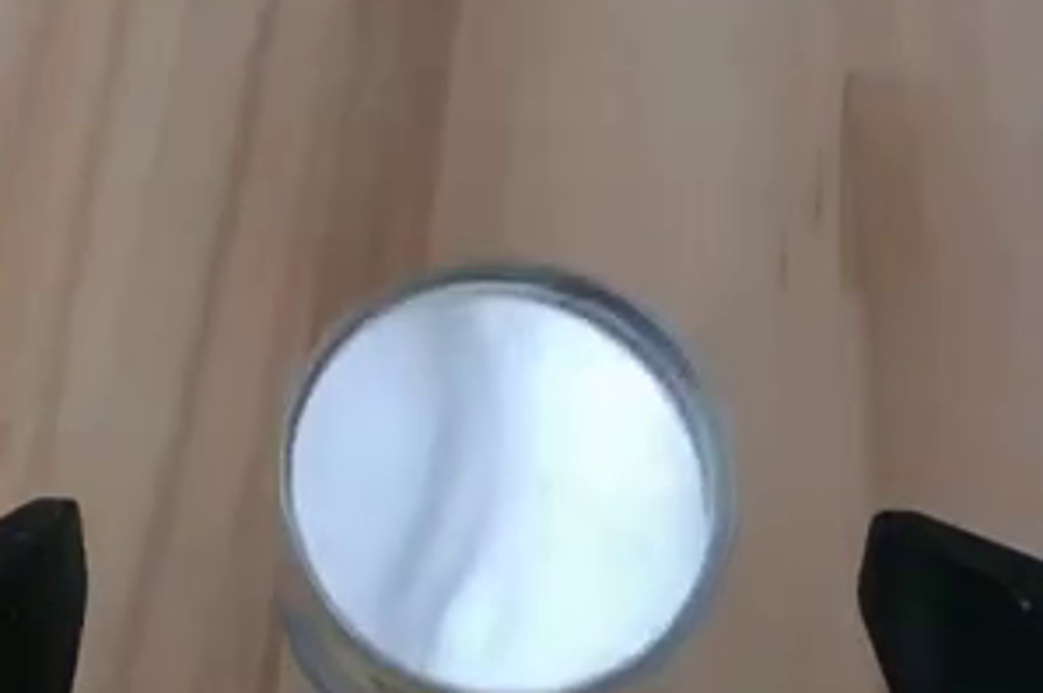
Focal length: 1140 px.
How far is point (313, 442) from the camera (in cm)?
17.0
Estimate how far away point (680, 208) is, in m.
0.300
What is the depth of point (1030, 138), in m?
0.318
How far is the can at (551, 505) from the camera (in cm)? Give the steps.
Actual size ≈ 6.8 cm
Edge pixels: (285, 505), (729, 505)
Apparent size = 729 - 285 = 444 px
Distance = focal length × actual size / apparent size = 1140 × 6.8 / 444 = 17.5 cm
